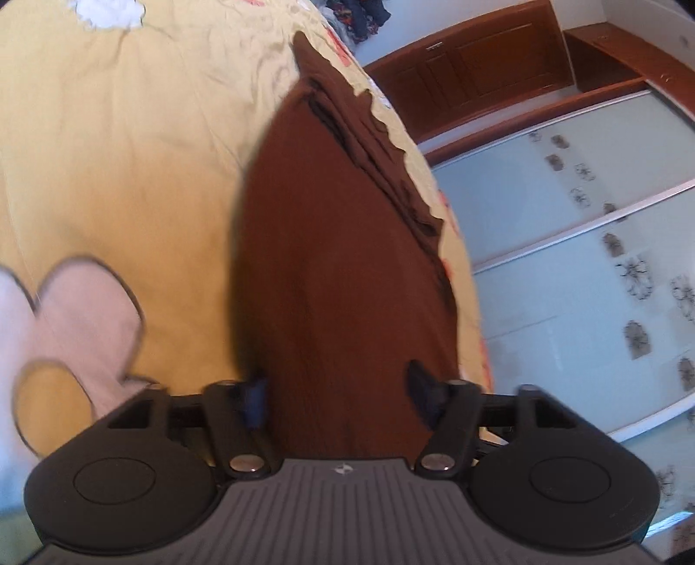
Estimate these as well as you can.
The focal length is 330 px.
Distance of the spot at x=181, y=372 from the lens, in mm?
108 mm
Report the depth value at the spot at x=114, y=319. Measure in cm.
9.0 cm
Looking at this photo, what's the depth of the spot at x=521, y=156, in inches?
54.8 in
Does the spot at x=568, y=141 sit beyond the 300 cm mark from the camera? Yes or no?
no
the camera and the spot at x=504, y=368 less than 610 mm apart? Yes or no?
no
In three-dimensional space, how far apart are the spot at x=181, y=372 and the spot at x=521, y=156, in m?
1.765 m
